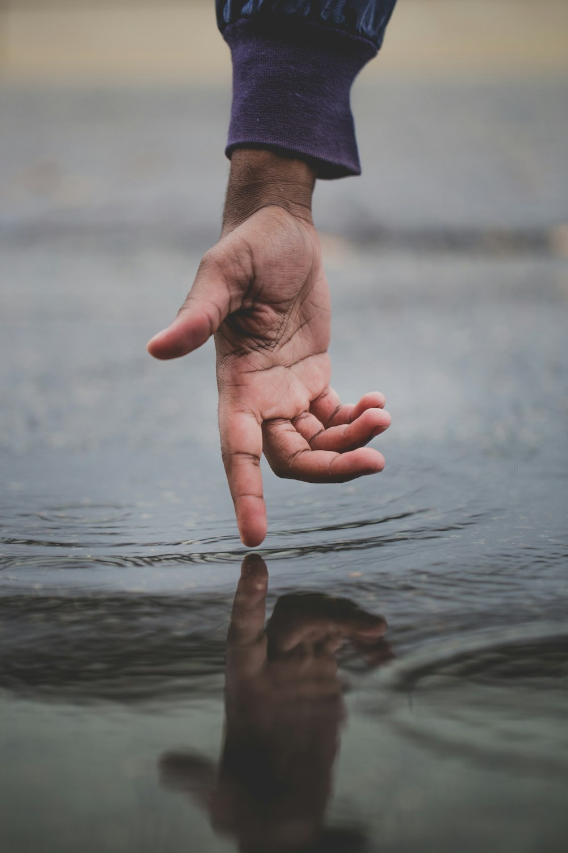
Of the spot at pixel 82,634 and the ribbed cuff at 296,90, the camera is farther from the ribbed cuff at 296,90.
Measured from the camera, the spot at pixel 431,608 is 21.1 inches away.
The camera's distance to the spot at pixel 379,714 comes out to 17.8 inches.
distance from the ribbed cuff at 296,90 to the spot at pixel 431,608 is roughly 12.5 inches
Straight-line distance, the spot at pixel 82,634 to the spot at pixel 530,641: 7.9 inches.
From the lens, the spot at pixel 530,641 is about 19.9 inches away.
